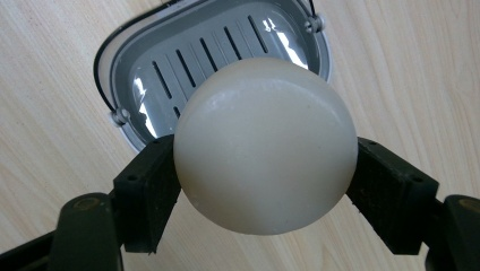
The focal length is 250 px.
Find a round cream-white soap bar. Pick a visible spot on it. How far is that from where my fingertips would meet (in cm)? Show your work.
Where the fingertips would meet: pixel (259, 149), depth: about 11.2 cm
Round cream-white soap bar: pixel (264, 145), depth: about 7.7 cm
Forward = object depth - fingertip depth = 7.7 - 11.2 = -3.5 cm
Right of the fingertips: about -0.1 cm
Down from the fingertips: about -0.3 cm
Distance = sqrt(forward^2 + right^2 + down^2) = sqrt((-3.5)^2 + (-0.1)^2 + (-0.3)^2) = 3.5 cm
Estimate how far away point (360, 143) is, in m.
0.089
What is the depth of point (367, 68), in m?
0.197
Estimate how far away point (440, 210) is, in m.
0.066
